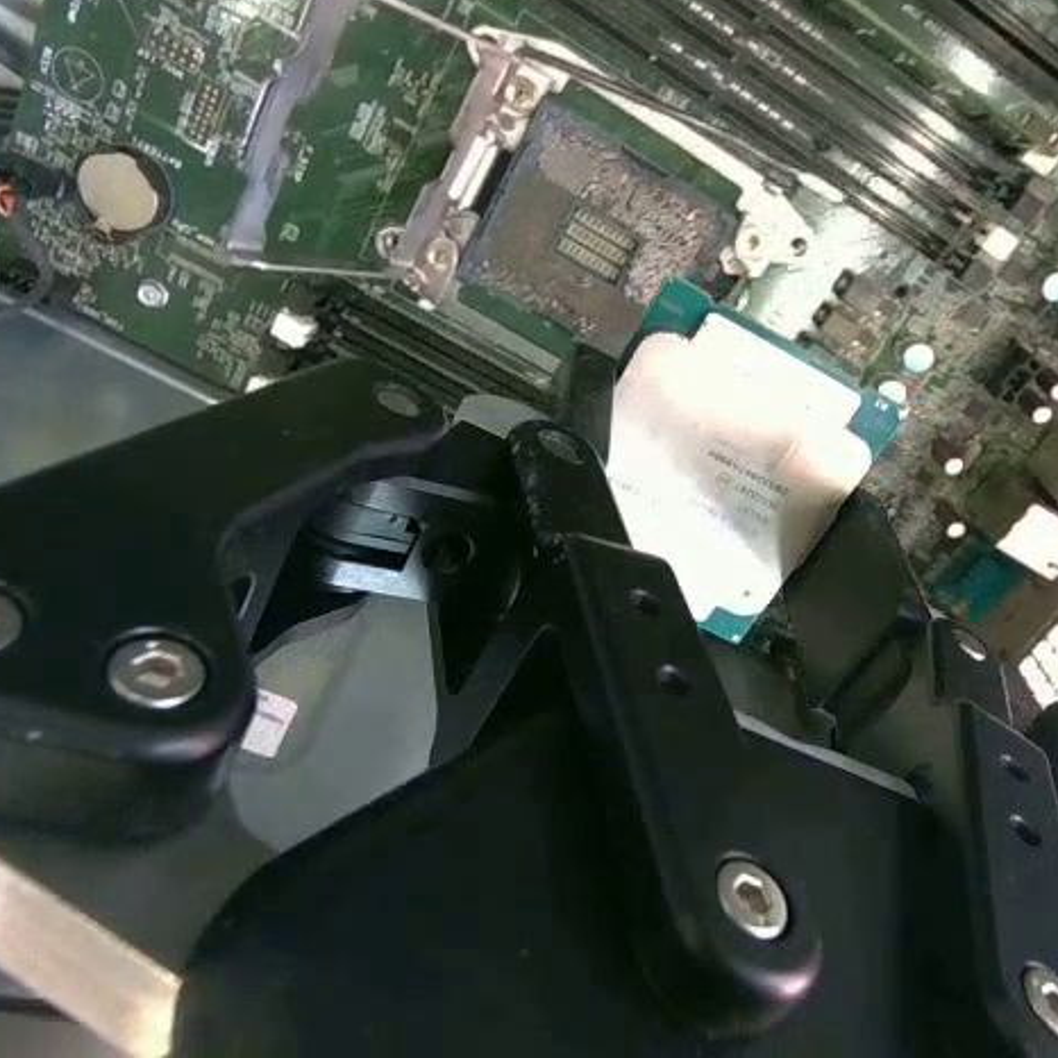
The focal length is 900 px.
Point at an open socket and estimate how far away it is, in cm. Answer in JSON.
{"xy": [589, 223], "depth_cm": 24.0}
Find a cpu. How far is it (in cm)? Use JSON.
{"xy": [734, 475], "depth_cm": 14.4}
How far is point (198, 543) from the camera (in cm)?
7.3
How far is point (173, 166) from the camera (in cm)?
23.4
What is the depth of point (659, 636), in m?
0.083
